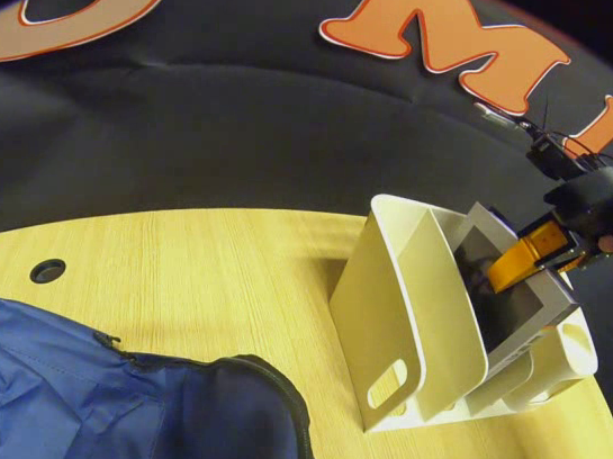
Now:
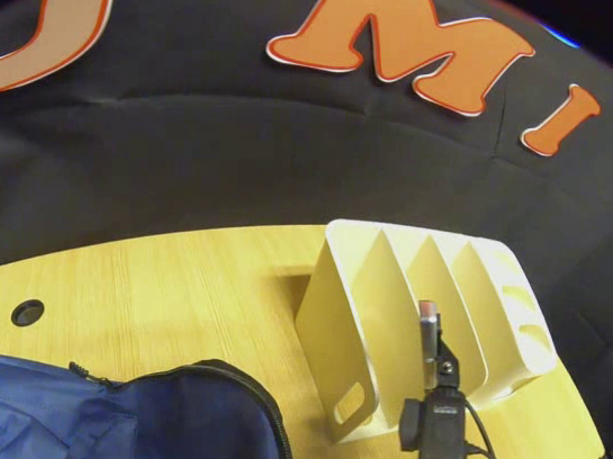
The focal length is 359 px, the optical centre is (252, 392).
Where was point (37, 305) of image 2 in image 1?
[59, 265]
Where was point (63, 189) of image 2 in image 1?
[100, 151]
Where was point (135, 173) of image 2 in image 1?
[176, 141]
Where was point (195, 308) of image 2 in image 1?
[225, 281]
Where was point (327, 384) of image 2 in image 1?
[362, 364]
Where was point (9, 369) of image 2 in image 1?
[25, 319]
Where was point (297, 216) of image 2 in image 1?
[335, 203]
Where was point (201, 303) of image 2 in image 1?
[233, 276]
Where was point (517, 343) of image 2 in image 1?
[562, 342]
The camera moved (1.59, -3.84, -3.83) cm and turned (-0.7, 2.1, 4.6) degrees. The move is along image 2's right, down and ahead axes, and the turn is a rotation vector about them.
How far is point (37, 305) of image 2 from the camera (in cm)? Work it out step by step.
Match in image 1: (59, 265)
Lens distortion: too large to triangulate
Depth ≈ 49.5 cm
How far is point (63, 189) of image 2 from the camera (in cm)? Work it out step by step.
Match in image 1: (100, 151)
Lens distortion: too large to triangulate
Depth ≈ 39.6 cm
